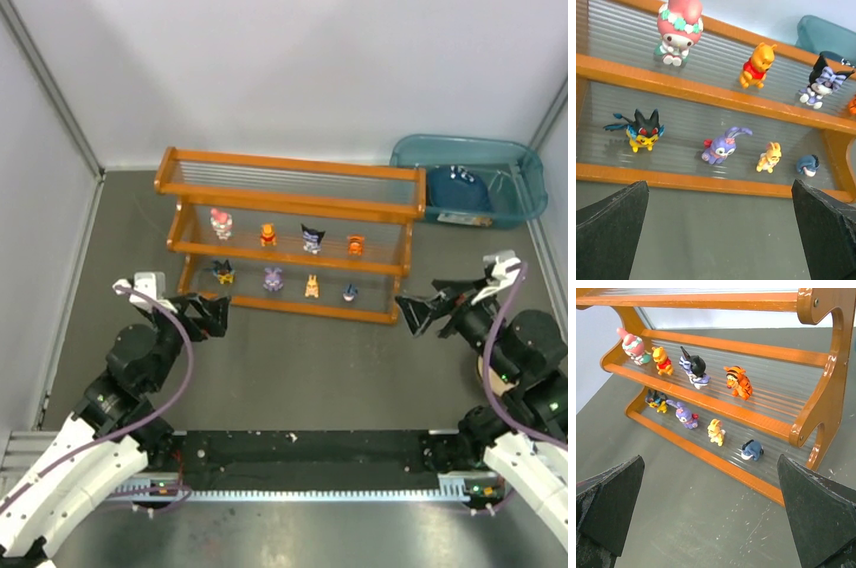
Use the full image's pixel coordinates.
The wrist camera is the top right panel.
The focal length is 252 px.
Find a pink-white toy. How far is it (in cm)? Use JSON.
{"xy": [677, 29], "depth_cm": 23.1}
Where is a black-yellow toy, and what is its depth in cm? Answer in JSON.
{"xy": [641, 129], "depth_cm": 31.2}
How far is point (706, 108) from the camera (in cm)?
46.2
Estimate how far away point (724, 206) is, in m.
0.381
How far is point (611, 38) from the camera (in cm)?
26.0
